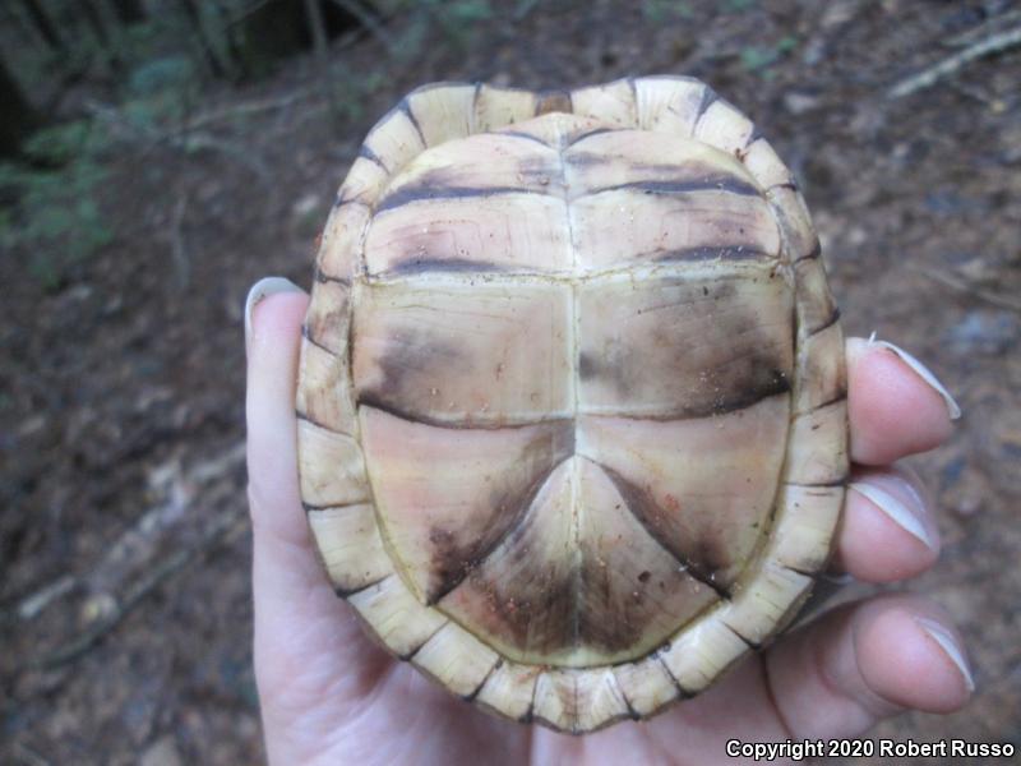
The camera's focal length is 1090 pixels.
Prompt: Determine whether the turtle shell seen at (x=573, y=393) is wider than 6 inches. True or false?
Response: false

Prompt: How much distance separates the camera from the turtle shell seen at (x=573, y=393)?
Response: Around 6.5 inches.

